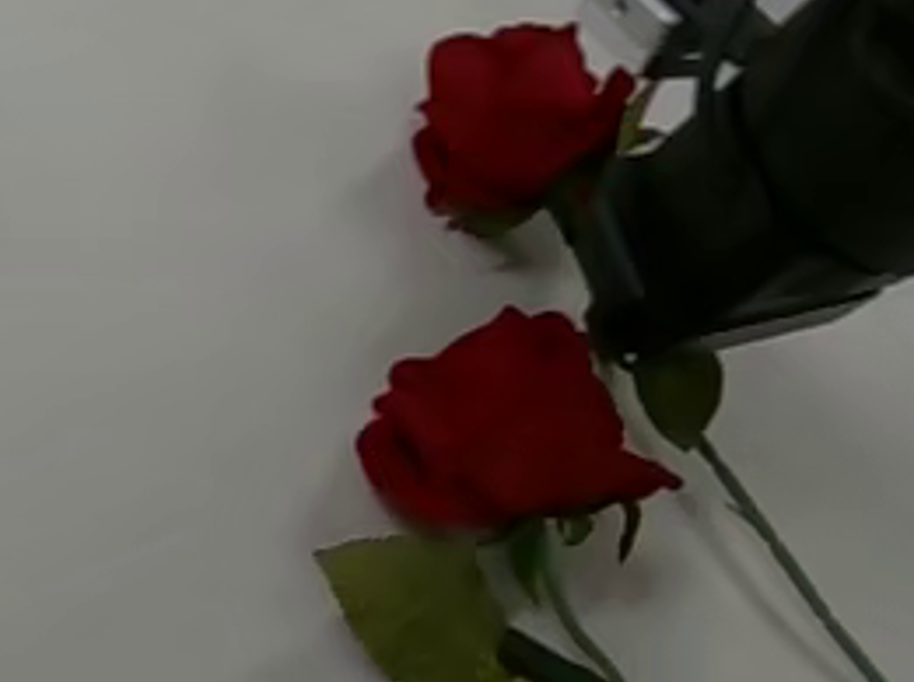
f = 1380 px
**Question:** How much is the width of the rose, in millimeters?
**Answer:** 78

